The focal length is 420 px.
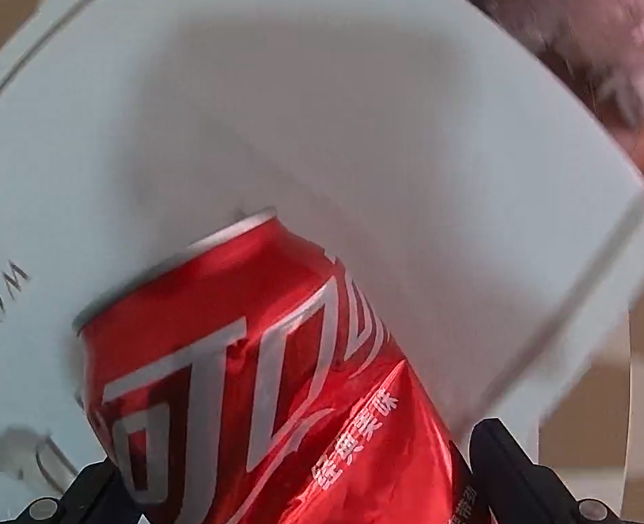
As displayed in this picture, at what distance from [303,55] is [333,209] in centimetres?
5.6

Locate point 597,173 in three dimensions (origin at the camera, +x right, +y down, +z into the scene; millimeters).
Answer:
(105, -37, 134)

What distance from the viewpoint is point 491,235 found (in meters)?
0.13

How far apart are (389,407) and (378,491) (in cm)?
1.8

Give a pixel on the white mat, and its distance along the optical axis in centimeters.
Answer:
(322, 72), 13.1 centimeters

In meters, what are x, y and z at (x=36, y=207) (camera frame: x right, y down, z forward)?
(-0.101, -0.022, 0.124)

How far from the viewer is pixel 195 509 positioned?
2.60 inches

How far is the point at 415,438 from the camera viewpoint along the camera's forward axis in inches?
3.30

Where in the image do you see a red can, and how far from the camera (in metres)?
(280, 432), 0.072 metres

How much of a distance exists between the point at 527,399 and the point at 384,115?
10.7cm

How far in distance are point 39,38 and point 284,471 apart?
0.602 ft

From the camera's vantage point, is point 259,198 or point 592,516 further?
point 259,198

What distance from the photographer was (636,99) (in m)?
0.55

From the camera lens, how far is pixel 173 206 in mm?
126

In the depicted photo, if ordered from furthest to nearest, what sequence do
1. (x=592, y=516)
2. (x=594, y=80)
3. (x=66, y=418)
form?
(x=594, y=80) → (x=66, y=418) → (x=592, y=516)

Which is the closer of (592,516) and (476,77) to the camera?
(592,516)

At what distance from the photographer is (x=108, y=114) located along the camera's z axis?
4.99 inches

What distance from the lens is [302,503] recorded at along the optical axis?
0.231 feet

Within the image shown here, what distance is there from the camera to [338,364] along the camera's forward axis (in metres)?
0.08
